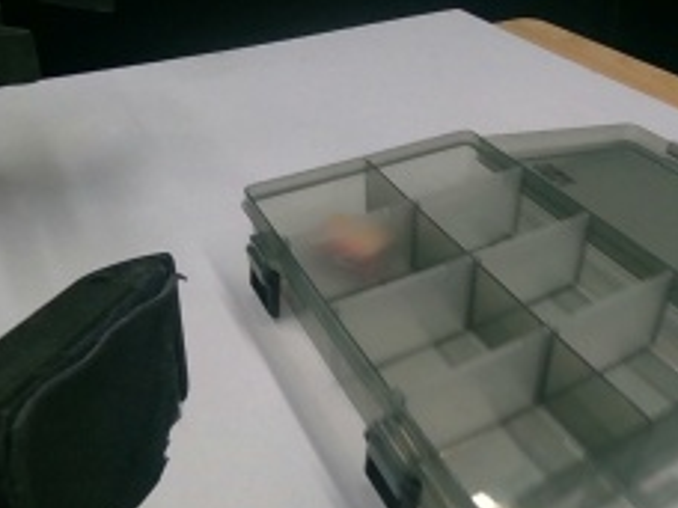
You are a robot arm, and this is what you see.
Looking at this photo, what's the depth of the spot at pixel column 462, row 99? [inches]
About 19.2 inches.
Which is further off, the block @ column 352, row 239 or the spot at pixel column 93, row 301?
The block @ column 352, row 239.
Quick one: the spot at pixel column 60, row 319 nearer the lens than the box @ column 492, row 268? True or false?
True.
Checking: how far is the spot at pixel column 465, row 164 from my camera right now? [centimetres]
About 35.8 centimetres.
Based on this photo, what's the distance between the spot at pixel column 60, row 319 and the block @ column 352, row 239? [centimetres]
About 22.0 centimetres.
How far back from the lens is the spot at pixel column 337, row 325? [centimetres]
About 23.0 centimetres.
